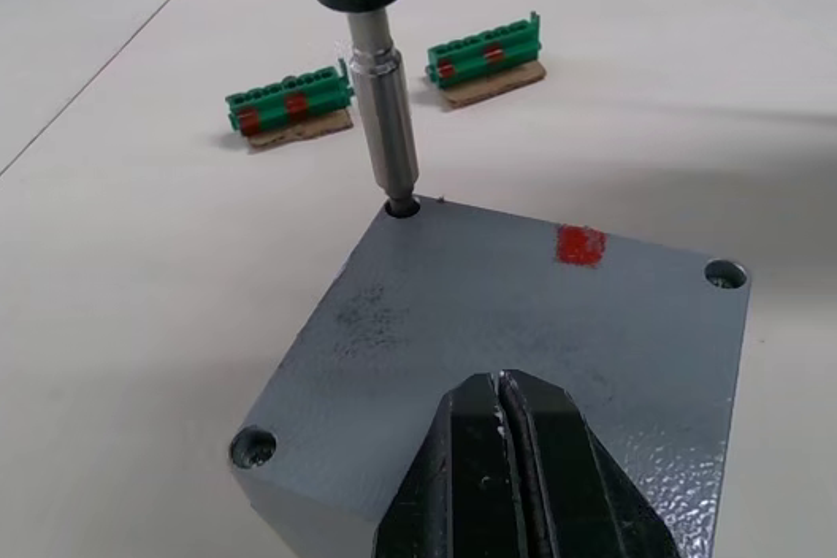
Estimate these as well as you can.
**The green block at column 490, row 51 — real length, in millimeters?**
~47 millimeters

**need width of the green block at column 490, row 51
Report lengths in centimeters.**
~1.5 centimeters

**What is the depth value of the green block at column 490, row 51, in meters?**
~0.240 meters

